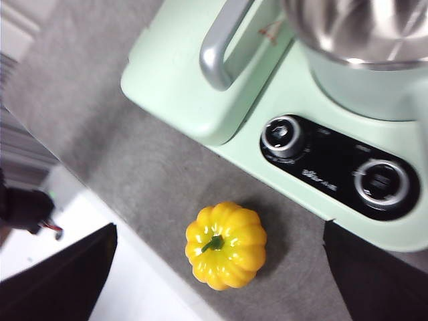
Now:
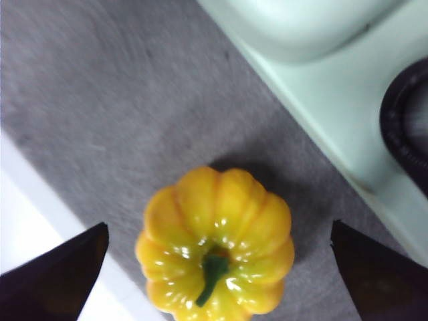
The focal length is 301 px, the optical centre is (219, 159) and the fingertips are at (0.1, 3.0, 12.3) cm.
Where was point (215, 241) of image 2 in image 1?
[213, 230]
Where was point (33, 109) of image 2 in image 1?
[142, 211]
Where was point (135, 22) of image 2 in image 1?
[178, 157]
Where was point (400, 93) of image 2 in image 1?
[265, 131]
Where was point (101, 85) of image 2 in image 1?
[169, 190]
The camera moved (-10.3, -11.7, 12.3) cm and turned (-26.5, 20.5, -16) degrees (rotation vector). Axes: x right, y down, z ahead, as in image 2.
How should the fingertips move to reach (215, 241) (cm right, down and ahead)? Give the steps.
In image 1: (213, 230)
Lens distortion: small
With the camera's turn undone = (213, 230) rotated by (26.5, -20.5, 16) degrees = (98, 67)
Shift in y = 67 - 241 = -174 px
Pixels from centre = 67 - 159 = -92 px
Depth = (focal length * move down - pixels from centre * move ahead) / shift = (301 * (-11.7) - (-92) * 12.3) / (-174) = (-3521.7 - (-1131.6)) / (-174) = -2390.1 / (-174) = 13.7 cm
Right of the camera = (x - centre x) * depth / focal length = (215 - 219) * 13.7 / 301 = -0.2 cm
Down from the camera = (y - centre y) * depth / focal length = (241 - 159) * 13.7 / 301 = 3.7 cm
Offset = (right, down, depth) - fingertips = (-0.2, 3.7, 13.7) - (0.1, 3.0, 12.3) = (-0.3, 0.7, 1.4) cm
Between the fingers? maybe
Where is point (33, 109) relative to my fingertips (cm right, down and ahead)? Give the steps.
In image 1: (142, 211)
Lens distortion: small
With the camera's turn undone = (142, 211) rotated by (26.5, -20.5, 16) degrees = (8, 17)
Shift in y = 17 - 109 = -92 px
Pixels from centre = 17 - 159 = -142 px
Depth = (focal length * move down - pixels from centre * move ahead) / shift = (301 * (-11.7) - (-142) * 12.3) / (-92) = (-3521.7 - (-1746.6)) / (-92) = -1775.1 / (-92) = 19.3 cm
Right of the camera = (x - centre x) * depth / focal length = (33 - 219) * 19.3 / 301 = -11.9 cm
Down from the camera = (y - centre y) * depth / focal length = (109 - 159) * 19.3 / 301 = -3.2 cm
Offset = (right, down, depth) - fingertips = (-11.9, -3.2, 19.3) - (0.1, 3.0, 12.3) = (-12.0, -6.2, 7.0) cm
Between the fingers? no
